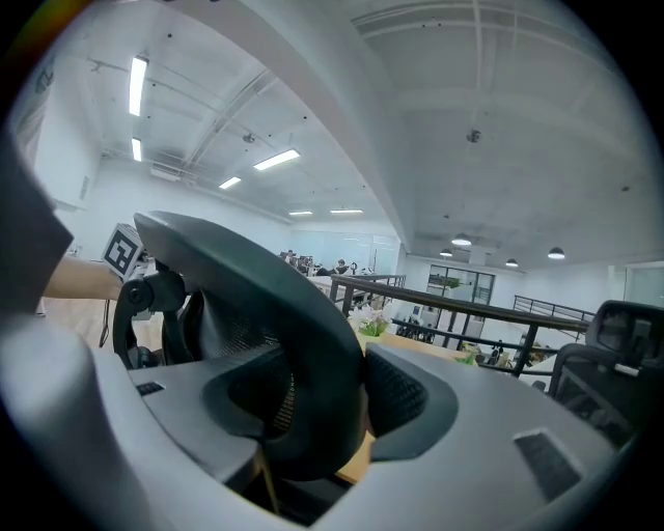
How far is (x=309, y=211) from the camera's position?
19.837 feet

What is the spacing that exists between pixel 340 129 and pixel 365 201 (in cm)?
454.2

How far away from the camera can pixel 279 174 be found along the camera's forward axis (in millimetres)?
4249

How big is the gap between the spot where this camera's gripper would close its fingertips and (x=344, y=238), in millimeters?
5470

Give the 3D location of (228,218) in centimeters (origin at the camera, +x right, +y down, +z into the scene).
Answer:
(-384.2, -174.8, 509.4)

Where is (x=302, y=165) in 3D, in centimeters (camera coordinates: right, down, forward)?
(-77.4, -263.8, 368.6)

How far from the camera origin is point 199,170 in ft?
11.769

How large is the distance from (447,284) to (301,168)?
660.3 cm

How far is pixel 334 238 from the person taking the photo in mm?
5584

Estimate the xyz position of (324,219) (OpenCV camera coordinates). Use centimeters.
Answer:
(-28.5, -173.9, 579.1)

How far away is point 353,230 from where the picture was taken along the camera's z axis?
211.91 inches

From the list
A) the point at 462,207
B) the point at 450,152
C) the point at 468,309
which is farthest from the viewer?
the point at 462,207

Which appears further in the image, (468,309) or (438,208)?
(438,208)

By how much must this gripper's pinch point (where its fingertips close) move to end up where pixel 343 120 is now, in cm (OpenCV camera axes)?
(9.5, -110.0, 78.5)

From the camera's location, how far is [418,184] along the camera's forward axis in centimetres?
323.0

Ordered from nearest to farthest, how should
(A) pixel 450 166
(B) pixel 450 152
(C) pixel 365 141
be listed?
(C) pixel 365 141 → (B) pixel 450 152 → (A) pixel 450 166

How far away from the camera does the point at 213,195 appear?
448.7cm

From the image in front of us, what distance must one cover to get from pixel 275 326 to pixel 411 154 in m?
3.508

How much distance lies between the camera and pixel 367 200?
17.007ft

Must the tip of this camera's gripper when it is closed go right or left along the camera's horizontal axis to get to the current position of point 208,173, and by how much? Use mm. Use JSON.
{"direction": "left", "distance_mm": 4009}

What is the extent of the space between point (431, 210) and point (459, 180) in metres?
1.620

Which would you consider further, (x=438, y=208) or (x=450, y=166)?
(x=438, y=208)

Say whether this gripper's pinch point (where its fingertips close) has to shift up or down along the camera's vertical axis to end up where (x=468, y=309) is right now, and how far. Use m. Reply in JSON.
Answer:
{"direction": "down", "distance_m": 0.231}

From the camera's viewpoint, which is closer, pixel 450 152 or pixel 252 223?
pixel 450 152

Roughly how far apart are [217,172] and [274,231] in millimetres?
3233

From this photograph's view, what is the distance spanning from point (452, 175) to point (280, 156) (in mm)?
3426

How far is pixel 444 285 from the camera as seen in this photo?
541.4cm
